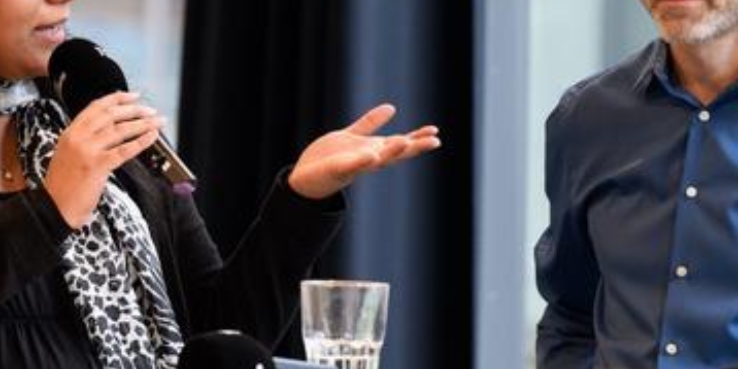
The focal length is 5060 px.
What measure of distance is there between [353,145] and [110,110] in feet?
1.43

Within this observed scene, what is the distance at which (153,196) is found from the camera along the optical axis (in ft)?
23.4

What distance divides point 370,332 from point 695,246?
16.9 inches

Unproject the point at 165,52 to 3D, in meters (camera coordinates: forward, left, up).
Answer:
(9.94, 0.40, 0.26)

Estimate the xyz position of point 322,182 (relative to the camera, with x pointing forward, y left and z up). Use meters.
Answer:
(6.52, 0.06, 0.00)

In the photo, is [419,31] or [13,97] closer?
[13,97]

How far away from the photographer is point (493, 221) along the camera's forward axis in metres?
8.45

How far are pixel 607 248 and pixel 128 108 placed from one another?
2.17 ft

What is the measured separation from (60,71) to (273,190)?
0.32 metres

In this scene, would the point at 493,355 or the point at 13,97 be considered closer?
the point at 13,97

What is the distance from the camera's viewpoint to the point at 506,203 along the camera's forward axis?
333 inches

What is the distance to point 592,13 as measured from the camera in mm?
8462

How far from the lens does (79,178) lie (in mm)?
6116

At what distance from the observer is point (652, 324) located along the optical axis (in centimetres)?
622

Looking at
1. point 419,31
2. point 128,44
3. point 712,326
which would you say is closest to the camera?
point 712,326

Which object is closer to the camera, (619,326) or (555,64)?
(619,326)

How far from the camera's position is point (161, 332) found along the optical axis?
22.1 feet

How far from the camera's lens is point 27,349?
653cm

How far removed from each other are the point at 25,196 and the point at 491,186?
2344 millimetres

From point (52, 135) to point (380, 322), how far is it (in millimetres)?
901

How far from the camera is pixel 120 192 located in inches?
273

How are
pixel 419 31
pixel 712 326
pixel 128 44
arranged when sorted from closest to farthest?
pixel 712 326
pixel 419 31
pixel 128 44

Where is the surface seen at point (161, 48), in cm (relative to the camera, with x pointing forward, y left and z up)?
(996, 41, 27)
